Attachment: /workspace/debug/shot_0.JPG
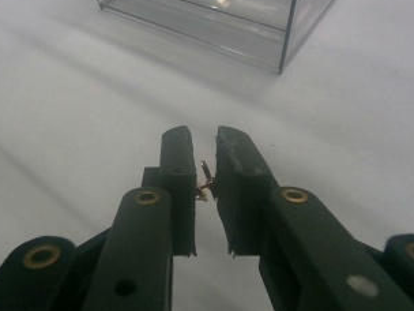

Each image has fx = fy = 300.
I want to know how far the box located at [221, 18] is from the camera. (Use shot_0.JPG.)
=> ~21.3cm.
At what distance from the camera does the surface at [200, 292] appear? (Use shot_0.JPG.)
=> ~12.3cm.
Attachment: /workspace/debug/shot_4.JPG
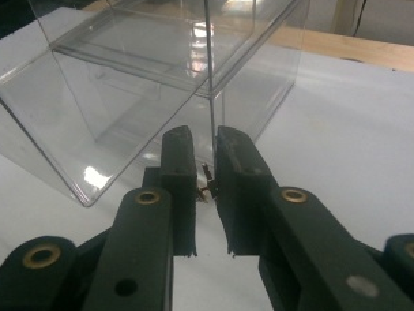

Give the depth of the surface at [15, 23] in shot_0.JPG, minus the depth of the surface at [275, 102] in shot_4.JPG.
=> -9.0cm.
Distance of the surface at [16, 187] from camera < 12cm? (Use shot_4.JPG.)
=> No.
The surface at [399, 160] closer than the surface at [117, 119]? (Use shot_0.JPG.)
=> Yes.
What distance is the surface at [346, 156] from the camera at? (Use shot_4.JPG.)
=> ~29.0cm.
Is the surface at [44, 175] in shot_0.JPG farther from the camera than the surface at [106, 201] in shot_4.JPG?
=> No.
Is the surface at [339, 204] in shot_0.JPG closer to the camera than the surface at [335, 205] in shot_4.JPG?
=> Yes.
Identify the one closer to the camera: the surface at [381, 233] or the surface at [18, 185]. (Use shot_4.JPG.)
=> The surface at [381, 233].
